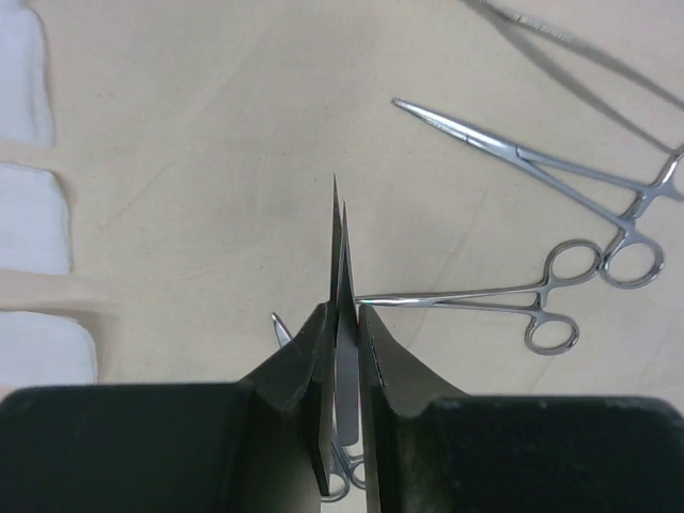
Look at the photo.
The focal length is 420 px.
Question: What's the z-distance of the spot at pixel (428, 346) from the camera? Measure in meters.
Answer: 0.219 m.

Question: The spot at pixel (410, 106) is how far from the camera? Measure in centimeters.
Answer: 17.0 cm.

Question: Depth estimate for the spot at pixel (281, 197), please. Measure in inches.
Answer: 7.1 in.

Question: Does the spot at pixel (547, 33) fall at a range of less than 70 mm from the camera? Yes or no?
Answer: No.

